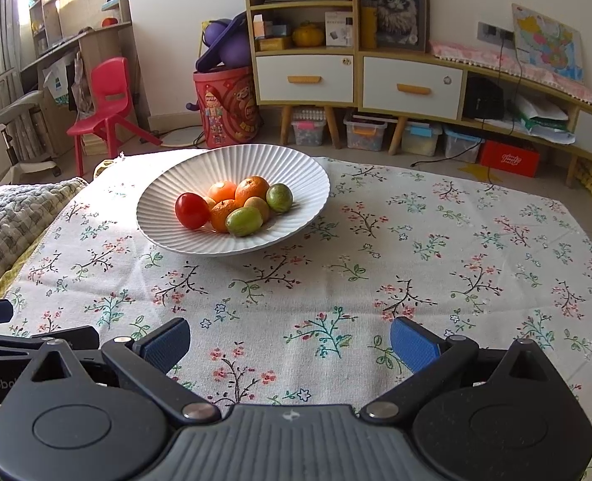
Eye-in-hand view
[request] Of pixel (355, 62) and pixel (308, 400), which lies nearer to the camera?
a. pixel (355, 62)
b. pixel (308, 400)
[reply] b.
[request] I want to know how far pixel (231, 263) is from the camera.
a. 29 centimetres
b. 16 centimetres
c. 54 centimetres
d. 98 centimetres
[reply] a.
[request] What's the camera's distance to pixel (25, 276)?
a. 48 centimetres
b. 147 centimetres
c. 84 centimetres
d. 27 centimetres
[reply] d.
